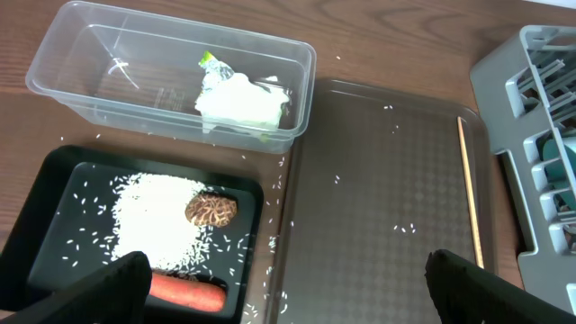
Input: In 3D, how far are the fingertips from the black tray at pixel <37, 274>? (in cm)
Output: 39.8 cm.
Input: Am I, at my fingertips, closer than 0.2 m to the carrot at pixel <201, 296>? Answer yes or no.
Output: No.
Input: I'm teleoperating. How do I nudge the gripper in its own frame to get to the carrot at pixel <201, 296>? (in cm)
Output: 10.1 cm to the left, 21.1 cm down, 15.9 cm forward.
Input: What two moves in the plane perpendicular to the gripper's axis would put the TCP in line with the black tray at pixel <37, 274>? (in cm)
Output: 29.8 cm to the left, 19.6 cm down.
